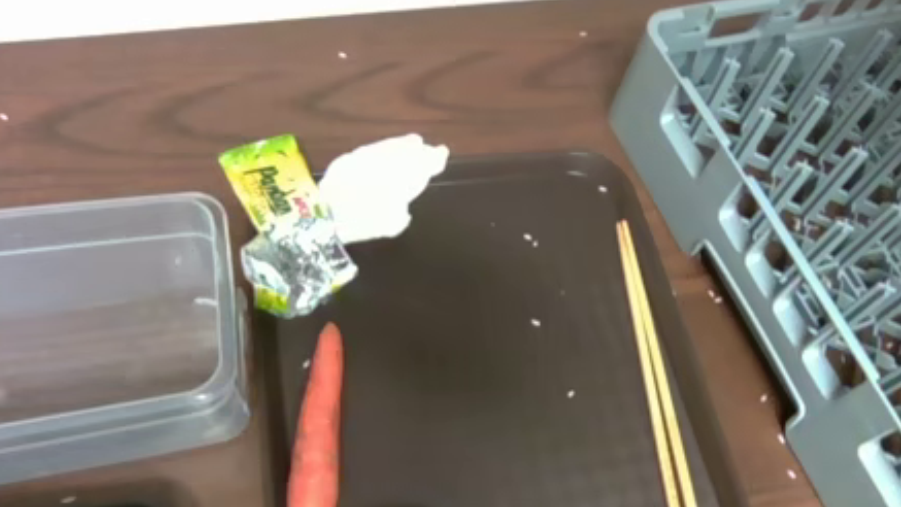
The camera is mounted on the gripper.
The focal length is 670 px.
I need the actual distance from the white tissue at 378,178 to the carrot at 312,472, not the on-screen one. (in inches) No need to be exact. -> Around 9 in, point to point.
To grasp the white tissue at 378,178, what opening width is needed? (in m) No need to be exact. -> I'd put it at 0.07 m.
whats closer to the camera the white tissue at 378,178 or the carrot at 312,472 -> The carrot.
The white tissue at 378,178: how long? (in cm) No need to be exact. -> I'd guess 10 cm.
